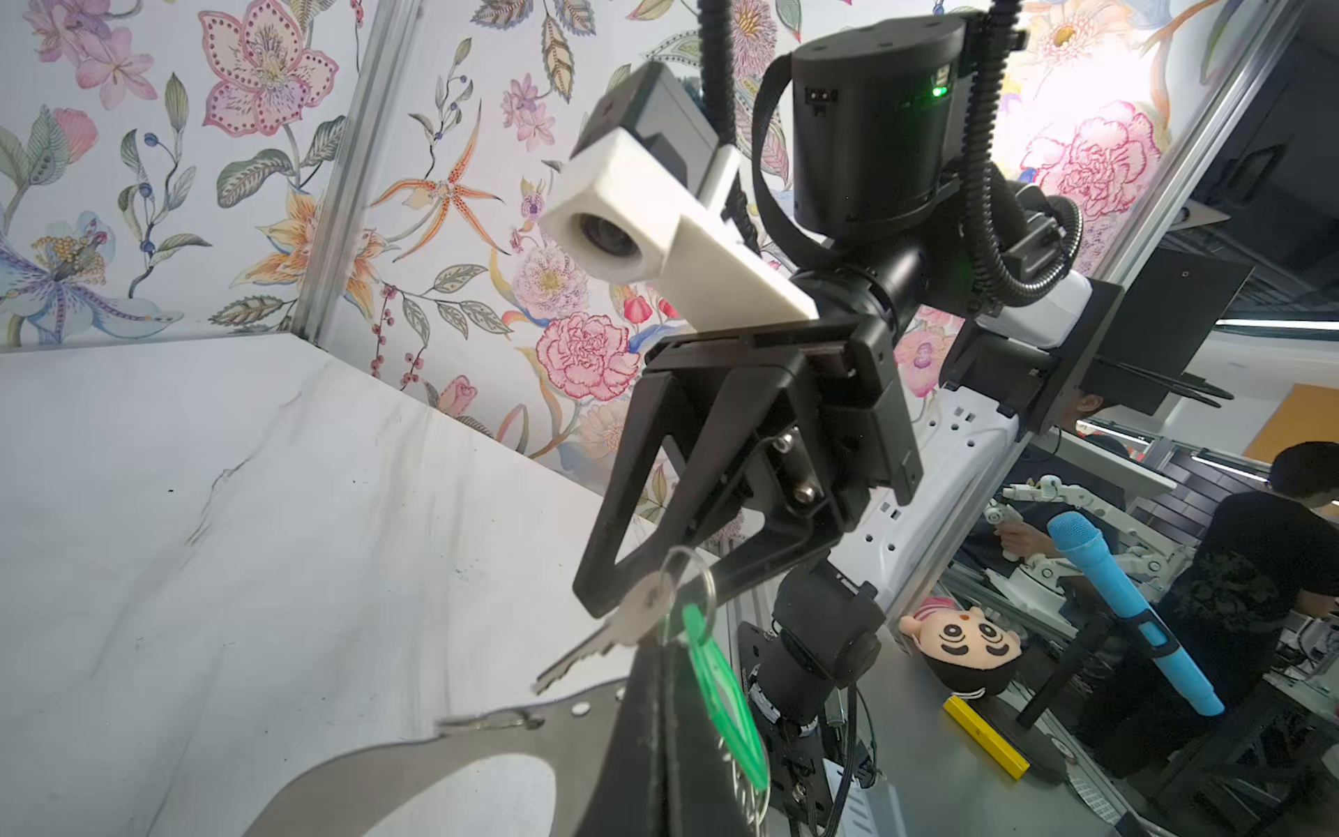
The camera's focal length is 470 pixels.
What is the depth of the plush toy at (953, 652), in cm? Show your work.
Actual size ~ 9.8 cm
Endpoints: (934, 672), (986, 620)
Size in the image = sqrt((986 - 934)**2 + (672 - 620)**2) = 74 px
Depth = focal length * actual size / size in the image = 470 * 9.8 / 74 = 62.2 cm
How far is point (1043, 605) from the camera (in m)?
1.130
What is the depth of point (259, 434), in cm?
46.2
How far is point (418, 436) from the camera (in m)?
0.595
